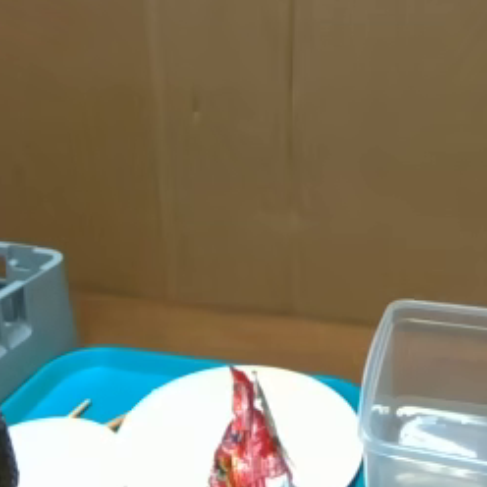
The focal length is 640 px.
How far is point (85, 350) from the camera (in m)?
0.598
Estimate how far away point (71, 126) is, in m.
0.686
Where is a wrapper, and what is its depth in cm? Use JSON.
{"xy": [246, 452], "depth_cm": 44.3}
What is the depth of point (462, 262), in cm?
64.7
